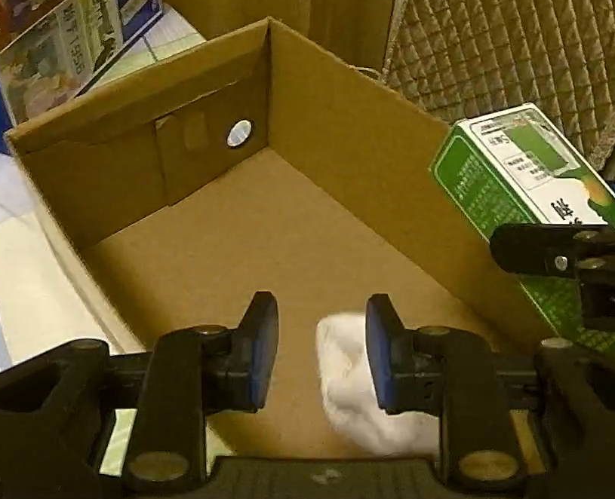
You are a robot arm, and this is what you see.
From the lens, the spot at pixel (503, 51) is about 0.734 metres away.
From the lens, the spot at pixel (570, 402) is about 0.076 metres away.
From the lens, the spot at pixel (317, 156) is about 0.447 metres away.
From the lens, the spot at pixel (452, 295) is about 0.408 metres away.
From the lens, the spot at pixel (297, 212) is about 0.451 metres away.
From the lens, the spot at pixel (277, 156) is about 0.487 metres away.
